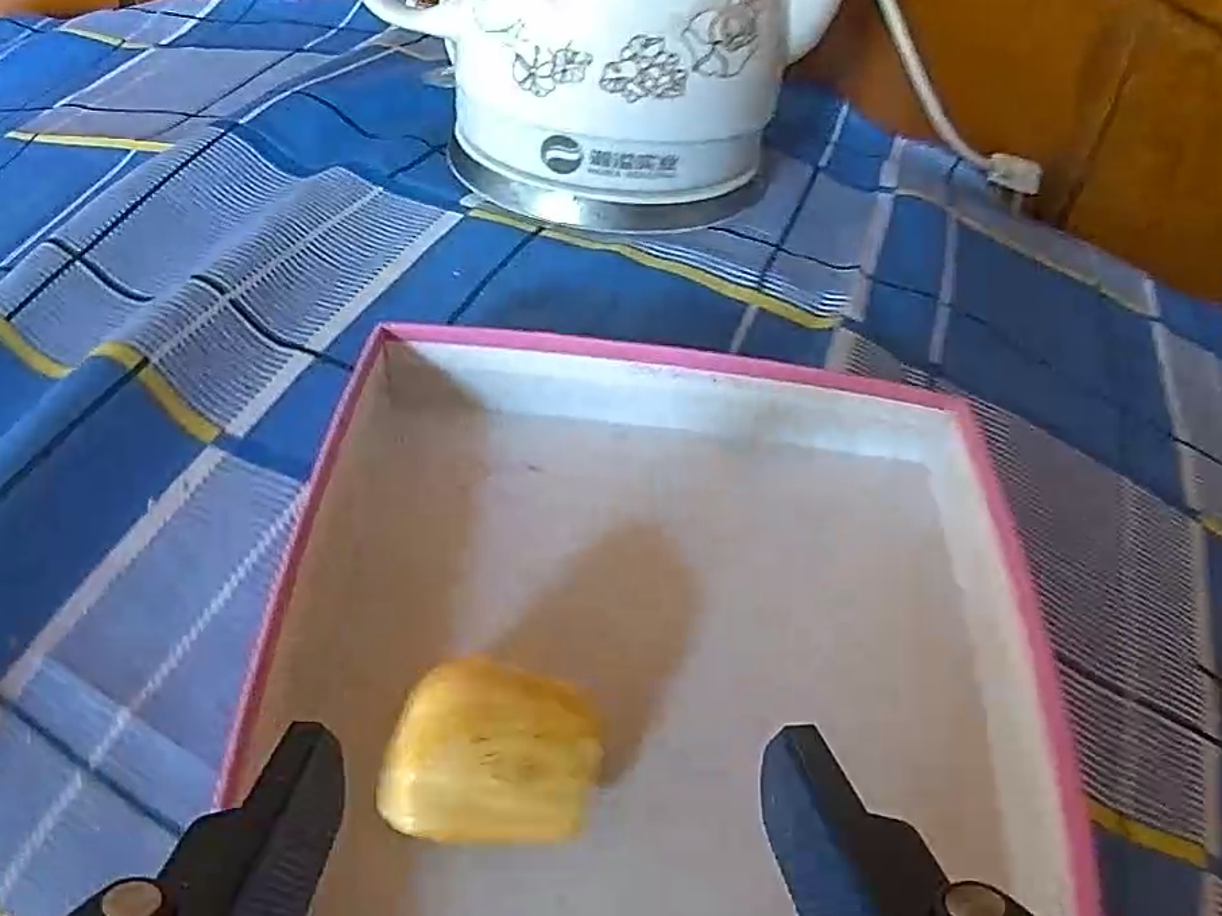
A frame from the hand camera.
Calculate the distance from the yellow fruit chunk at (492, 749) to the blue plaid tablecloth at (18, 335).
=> roughly 0.246 m
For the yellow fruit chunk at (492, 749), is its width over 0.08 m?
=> no
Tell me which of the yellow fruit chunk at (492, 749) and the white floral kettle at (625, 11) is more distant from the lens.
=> the white floral kettle
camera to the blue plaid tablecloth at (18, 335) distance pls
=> roughly 0.263 m
